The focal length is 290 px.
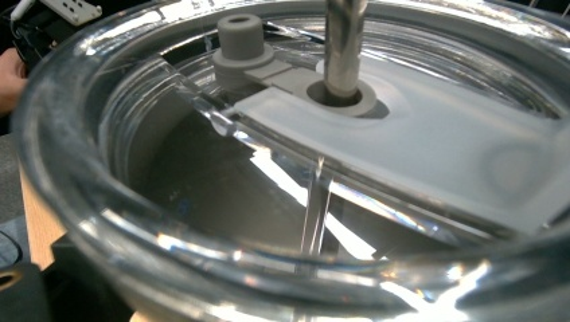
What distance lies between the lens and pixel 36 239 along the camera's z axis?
25.7 centimetres

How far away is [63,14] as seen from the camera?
0.33m

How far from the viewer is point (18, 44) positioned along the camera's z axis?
33.6cm

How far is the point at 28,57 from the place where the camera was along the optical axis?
33.5cm

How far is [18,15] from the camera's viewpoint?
327mm

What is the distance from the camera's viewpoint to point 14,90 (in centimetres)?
34.5

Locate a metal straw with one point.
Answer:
(344, 46)
